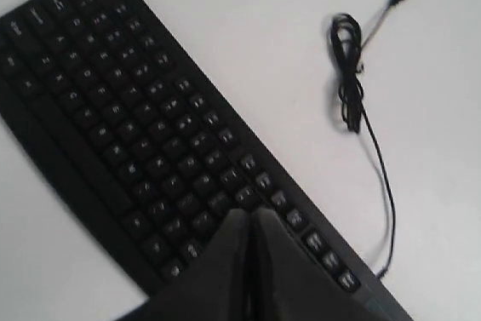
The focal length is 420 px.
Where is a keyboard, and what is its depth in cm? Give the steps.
Location: (146, 152)
Edges: (111, 255), (254, 135)
Span in pixels = sqrt((254 - 111)^2 + (255 - 135)^2) = 187 px
Actual span: about 14.5 cm
Depth = focal length * actual span / span in pixels = 420 * 14.5 / 187 = 32.6 cm
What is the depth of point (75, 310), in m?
0.319
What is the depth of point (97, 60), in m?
0.344
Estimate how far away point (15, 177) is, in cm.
33.6
